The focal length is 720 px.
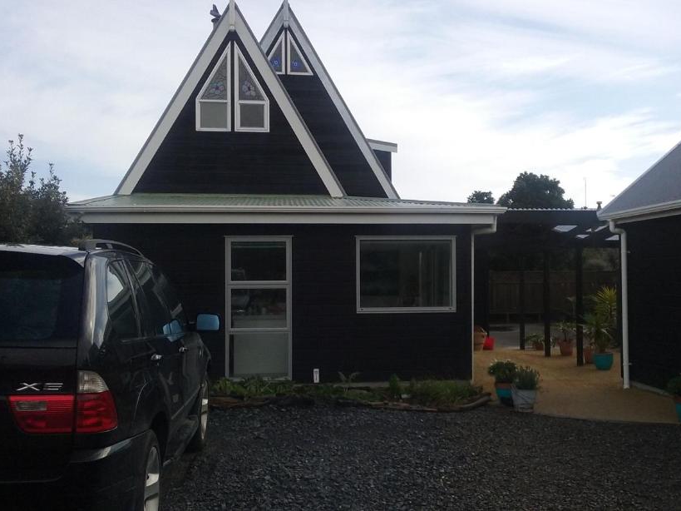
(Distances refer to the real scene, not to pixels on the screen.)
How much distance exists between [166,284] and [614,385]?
8286 millimetres

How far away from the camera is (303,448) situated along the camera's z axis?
23.5 feet

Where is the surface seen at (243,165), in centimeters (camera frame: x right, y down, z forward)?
(-164, -153, 1220)

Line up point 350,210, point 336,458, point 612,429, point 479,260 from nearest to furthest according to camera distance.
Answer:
point 336,458 → point 612,429 → point 350,210 → point 479,260

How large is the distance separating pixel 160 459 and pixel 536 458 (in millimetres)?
3944

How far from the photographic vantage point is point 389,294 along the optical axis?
10.5m

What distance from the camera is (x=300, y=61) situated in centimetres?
1470

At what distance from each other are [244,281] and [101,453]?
692cm

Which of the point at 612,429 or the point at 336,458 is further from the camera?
the point at 612,429

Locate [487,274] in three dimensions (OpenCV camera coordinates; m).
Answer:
(3.48, 0.44, 16.94)

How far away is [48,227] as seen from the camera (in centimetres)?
858

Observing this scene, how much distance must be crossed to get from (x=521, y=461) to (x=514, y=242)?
747 cm

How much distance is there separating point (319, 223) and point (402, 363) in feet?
7.70

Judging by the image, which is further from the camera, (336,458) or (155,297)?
(336,458)

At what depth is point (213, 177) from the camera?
39.8ft

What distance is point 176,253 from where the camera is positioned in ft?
33.6

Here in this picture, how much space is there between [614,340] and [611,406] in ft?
15.7

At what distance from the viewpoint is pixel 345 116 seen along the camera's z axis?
1443 centimetres

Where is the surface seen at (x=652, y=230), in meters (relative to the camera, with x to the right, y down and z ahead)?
(4.74, -0.39, 10.83)

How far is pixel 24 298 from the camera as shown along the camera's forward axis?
142 inches

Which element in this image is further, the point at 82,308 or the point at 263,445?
the point at 263,445

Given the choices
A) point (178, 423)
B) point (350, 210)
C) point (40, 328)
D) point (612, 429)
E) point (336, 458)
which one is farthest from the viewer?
point (350, 210)

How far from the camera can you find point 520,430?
27.0 feet
